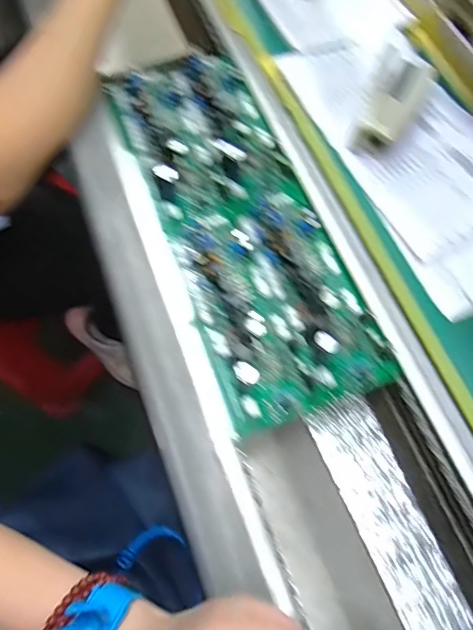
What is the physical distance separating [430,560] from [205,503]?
0.216 metres

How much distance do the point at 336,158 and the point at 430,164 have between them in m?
0.081

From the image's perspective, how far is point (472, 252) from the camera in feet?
1.212

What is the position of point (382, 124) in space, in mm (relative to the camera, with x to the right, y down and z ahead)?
(124, -161, 391)

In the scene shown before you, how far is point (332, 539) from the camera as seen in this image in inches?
15.56

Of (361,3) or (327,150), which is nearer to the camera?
(327,150)

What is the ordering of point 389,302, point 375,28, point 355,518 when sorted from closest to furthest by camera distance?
point 389,302, point 355,518, point 375,28

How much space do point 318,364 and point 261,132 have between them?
0.719ft

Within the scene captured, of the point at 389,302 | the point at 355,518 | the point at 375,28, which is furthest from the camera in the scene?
the point at 375,28

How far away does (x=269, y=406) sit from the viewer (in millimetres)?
331

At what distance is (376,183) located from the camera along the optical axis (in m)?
0.397

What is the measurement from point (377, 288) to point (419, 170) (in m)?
0.120

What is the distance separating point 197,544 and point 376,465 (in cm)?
19.5

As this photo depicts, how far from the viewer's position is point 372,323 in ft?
1.165

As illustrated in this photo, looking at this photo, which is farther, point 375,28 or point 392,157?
point 375,28

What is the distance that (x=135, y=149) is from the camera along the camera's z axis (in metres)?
0.413

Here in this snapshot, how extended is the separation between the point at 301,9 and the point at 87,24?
22.2 centimetres

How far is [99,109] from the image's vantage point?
0.427 m

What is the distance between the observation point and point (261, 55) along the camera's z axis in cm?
46.2

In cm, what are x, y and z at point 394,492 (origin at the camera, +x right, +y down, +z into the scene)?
(13.8, 15.5, 40.3)

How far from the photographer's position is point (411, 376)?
0.343 m

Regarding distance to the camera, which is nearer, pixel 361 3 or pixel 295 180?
pixel 295 180

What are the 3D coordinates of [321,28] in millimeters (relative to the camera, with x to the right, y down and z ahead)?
(85, -289, 465)
